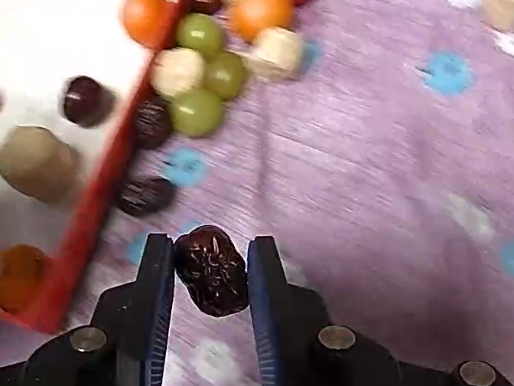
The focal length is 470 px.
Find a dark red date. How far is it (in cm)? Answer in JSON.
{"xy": [212, 268], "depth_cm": 12.0}
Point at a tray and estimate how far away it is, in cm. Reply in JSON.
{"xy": [88, 191], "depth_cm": 21.4}
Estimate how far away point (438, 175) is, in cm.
19.3
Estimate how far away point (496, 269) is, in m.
0.16
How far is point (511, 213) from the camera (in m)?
0.17
